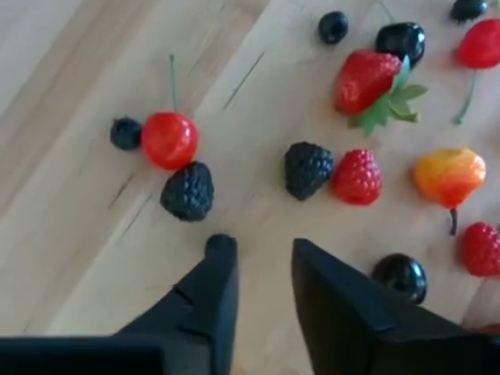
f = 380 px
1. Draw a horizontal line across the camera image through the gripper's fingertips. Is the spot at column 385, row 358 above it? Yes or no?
No.
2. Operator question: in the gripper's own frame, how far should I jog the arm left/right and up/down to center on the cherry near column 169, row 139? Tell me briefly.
It's 39 millimeters to the left and 21 millimeters up.
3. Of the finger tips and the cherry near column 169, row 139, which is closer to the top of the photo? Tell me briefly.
The cherry near column 169, row 139 is nearer the top of the photo than the finger tips.
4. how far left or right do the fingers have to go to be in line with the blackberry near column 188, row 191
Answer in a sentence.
I need to move sideways to line up with the blackberry near column 188, row 191, and the move is 31 millimeters to the left.
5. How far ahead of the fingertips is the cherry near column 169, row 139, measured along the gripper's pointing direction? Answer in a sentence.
Ignoring sideways offset, the cherry near column 169, row 139 is ahead of the fingertips along the gripper's pointing direction by 67 millimeters.
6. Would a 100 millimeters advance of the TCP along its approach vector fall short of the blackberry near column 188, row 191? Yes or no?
no
